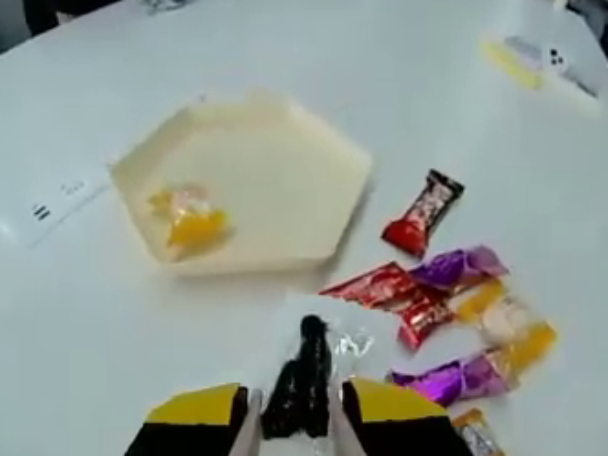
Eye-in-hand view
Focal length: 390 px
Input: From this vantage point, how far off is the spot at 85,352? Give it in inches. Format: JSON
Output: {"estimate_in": 7.0}
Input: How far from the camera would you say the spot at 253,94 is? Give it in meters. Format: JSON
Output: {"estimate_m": 0.317}
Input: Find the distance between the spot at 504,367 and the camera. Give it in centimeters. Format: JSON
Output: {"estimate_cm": 18.1}
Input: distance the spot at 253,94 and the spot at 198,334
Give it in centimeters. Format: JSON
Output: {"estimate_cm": 21.1}
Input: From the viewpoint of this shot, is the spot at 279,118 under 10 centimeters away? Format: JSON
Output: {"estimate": false}
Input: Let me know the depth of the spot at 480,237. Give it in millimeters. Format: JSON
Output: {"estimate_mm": 239}
